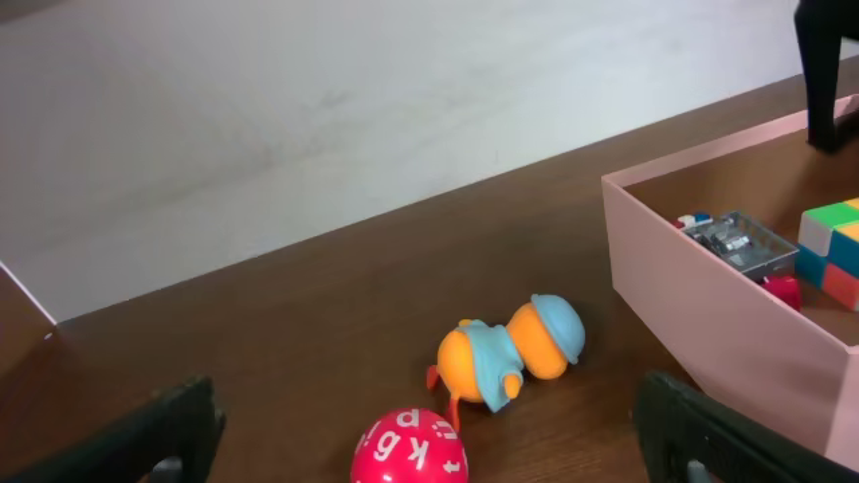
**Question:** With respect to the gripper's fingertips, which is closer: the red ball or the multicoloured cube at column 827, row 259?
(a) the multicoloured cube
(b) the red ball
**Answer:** b

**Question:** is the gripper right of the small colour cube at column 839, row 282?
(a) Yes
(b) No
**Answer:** b

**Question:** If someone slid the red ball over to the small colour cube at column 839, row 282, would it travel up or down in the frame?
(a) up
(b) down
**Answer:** a

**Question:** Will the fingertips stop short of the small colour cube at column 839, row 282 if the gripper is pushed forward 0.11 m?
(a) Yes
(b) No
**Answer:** a

